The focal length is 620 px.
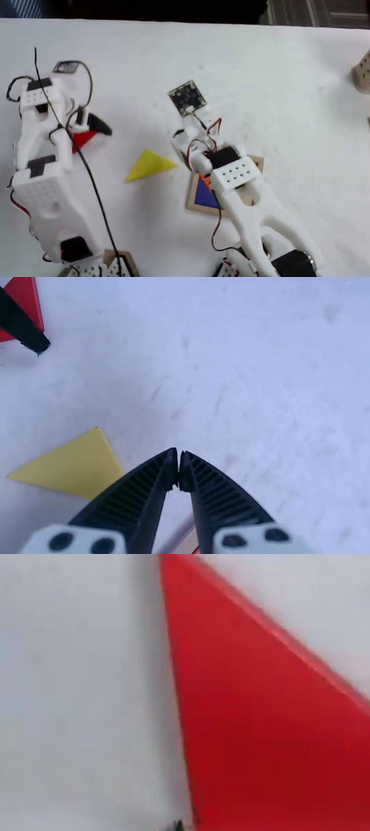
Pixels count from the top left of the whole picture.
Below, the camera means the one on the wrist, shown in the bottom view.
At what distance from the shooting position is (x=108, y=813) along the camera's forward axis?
0.135 metres

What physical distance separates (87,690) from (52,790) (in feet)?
0.081

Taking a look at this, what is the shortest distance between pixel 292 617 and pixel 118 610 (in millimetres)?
33

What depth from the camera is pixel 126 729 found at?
128 millimetres

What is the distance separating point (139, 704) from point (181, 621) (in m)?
0.023

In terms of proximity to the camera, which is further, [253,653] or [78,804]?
[78,804]

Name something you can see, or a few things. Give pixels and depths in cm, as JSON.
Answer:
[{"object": "red triangle", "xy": [275, 765], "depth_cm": 11.8}]

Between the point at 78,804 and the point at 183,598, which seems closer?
the point at 183,598

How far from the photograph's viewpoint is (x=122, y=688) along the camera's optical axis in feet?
0.411

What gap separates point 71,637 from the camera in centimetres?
12.3

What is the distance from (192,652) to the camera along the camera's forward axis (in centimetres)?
11.2

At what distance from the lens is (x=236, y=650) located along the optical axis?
11.1 centimetres

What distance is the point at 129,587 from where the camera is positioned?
0.389 feet

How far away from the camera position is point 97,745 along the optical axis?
0.130 meters

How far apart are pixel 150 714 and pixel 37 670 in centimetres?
2.4

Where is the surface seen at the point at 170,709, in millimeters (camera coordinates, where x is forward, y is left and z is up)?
(126, 3, -3)

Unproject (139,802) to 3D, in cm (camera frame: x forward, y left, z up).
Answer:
(13.4, 1.0, -2.4)
